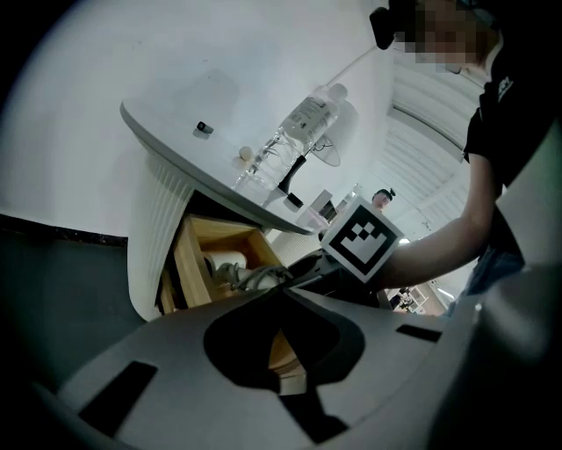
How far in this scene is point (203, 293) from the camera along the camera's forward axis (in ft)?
0.49

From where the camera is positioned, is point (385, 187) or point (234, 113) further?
point (385, 187)

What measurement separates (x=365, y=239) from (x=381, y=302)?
0.11 metres

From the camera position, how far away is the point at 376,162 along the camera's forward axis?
2.40 metres

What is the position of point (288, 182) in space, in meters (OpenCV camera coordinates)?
(0.031, -0.146, 0.449)

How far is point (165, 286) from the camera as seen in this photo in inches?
9.52

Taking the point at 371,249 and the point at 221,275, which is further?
the point at 221,275

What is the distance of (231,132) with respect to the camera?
1.721 ft

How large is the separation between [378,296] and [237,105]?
755mm

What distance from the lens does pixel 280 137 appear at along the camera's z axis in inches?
7.17

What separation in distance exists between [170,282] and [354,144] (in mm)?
1722

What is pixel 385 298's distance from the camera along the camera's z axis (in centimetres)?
15.1

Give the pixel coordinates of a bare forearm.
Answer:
(448, 250)

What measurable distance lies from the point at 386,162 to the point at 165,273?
338.3 cm

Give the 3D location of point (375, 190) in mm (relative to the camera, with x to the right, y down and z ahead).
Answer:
(2849, -1010, 3381)

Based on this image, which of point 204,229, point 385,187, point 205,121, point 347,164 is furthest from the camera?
point 385,187

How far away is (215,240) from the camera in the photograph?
0.31m

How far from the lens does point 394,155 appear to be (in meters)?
1.80
